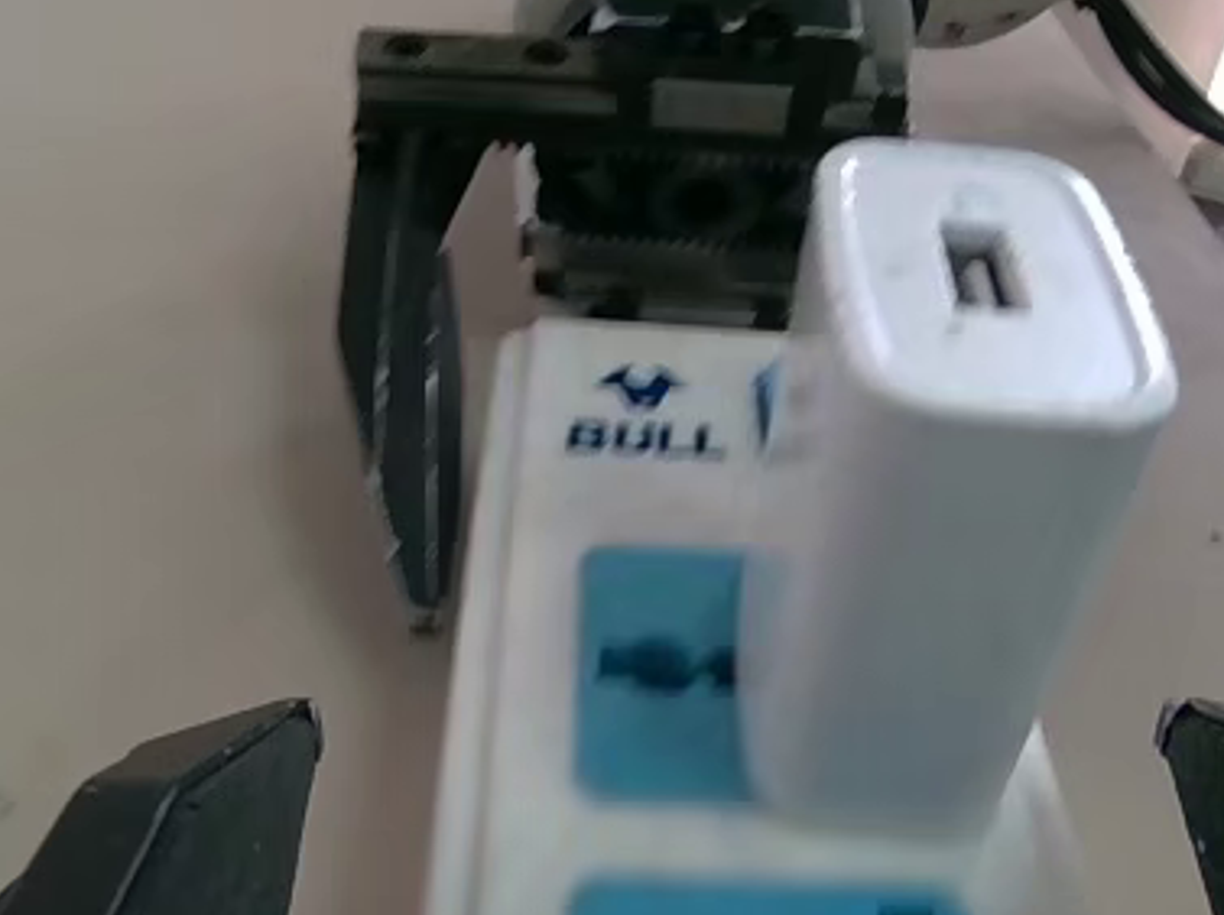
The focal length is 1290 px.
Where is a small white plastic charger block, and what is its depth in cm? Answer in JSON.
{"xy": [975, 384], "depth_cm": 8.8}
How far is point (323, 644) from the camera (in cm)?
17.2
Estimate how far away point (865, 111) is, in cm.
18.3
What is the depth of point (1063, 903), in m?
0.115
